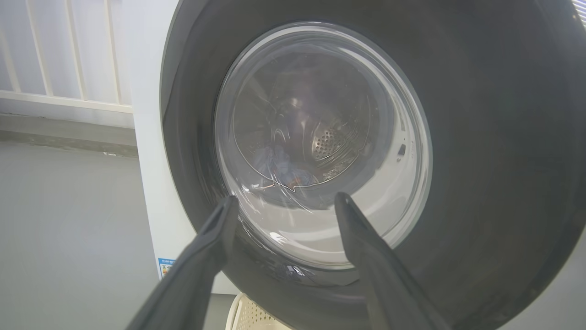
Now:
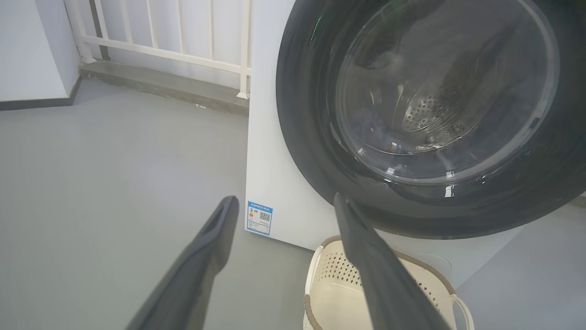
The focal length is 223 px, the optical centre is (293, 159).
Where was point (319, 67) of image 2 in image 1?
[205, 116]
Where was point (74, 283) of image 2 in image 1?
out of view
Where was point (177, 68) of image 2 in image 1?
[79, 114]
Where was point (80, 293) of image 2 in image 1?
out of view
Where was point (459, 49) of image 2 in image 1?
[326, 91]
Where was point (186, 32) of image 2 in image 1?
[87, 77]
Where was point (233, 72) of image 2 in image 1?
hidden
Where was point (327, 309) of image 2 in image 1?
out of view
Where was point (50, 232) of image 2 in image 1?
out of view
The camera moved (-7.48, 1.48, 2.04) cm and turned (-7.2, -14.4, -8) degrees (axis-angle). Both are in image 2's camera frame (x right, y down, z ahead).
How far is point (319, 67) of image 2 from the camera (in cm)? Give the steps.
Match in image 1: (205, 116)
Lens distortion: small
Corrected for the turn = (205, 116) rotated by (7.2, 14.4, 8) degrees = (272, 82)
Disparity in x = 272 - 319 = -47 px
Pixels from centre = 272 - 293 = -21 px
Depth = (focal length × move right - pixels from centre × move ahead) / disparity = (223 × (-7.48) - (-21) × 2.04) / (-47) = (-1668.04 - (-42.84)) / (-47) = -1625.2 / (-47) = 34.6 cm
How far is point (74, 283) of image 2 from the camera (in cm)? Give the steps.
Match in image 1: out of view, so can't triangulate
Estimated depth ≈ 39.5 cm
